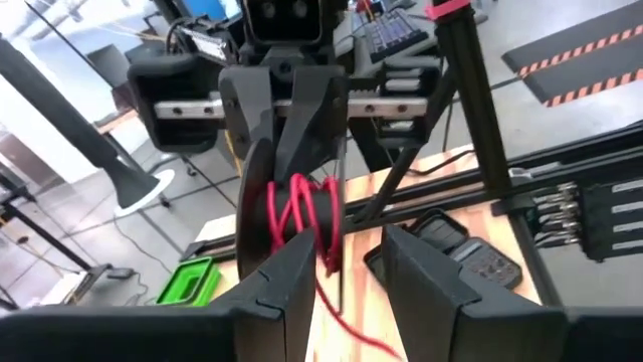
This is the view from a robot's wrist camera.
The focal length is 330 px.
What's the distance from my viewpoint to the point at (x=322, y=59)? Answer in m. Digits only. 0.205
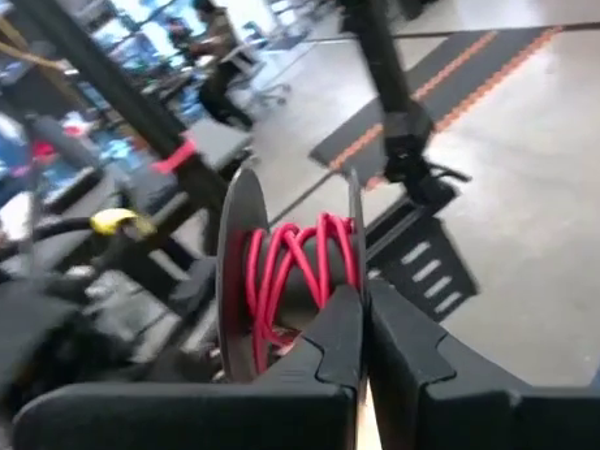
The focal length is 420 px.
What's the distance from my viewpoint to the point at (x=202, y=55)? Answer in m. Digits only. 4.443
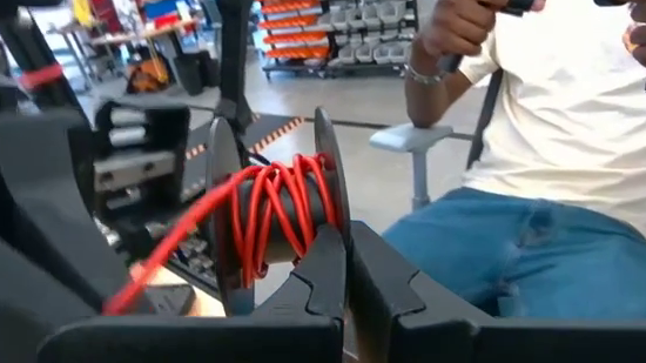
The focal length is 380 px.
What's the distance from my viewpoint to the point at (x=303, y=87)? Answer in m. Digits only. 3.846
